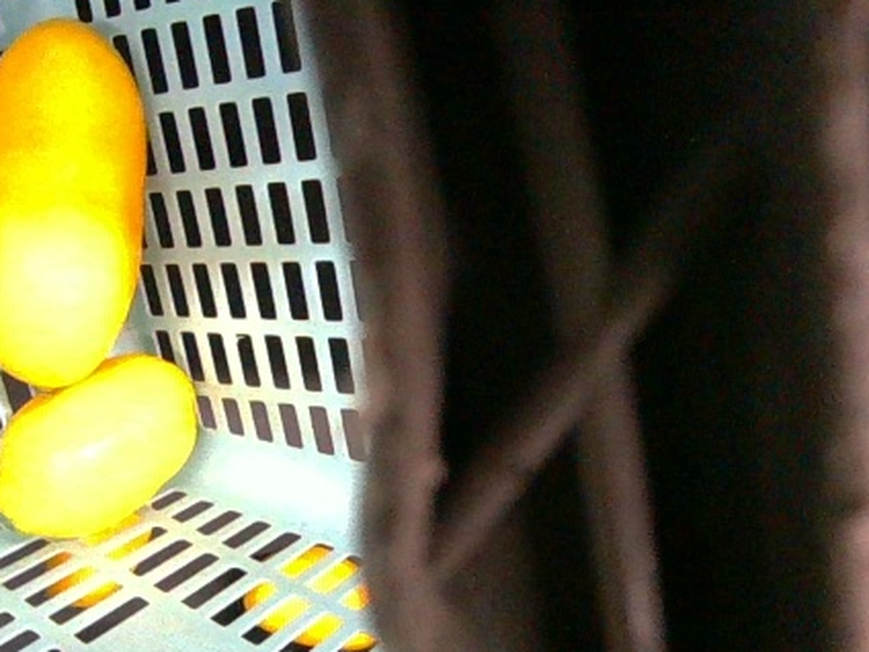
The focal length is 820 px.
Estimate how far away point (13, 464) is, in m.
0.280
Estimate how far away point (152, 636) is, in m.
0.258
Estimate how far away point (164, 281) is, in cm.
32.2
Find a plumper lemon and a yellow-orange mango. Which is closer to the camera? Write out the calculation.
Plumper lemon: pixel (97, 441), depth ≈ 28.8 cm
Yellow-orange mango: pixel (50, 191), depth ≈ 25.1 cm
Depths: 25.1 < 28.8
Closer: yellow-orange mango
